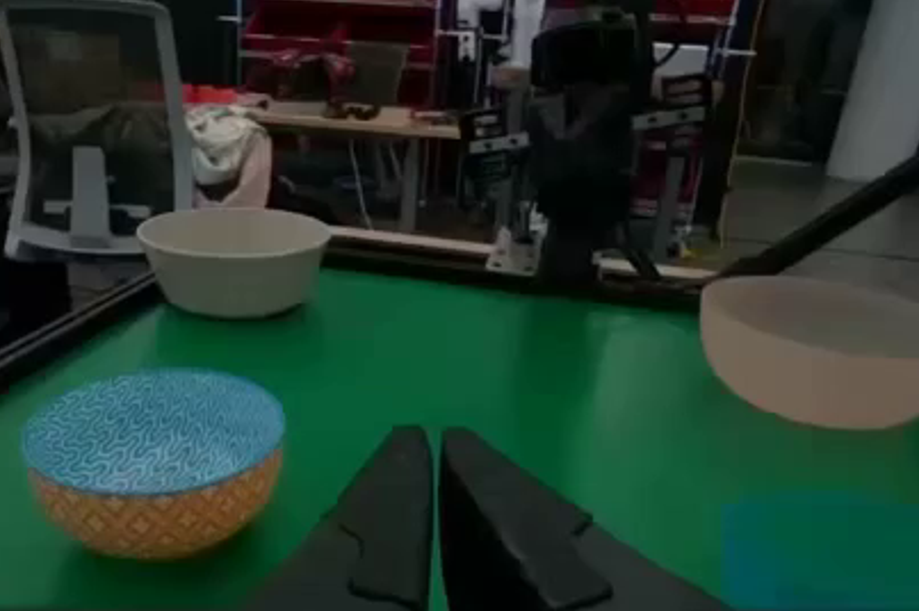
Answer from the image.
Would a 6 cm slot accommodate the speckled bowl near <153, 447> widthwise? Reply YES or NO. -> NO
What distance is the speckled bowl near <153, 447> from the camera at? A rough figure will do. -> 37 cm
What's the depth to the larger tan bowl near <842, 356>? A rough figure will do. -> 48 cm
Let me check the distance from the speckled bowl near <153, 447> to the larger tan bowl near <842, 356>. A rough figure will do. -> 43 cm
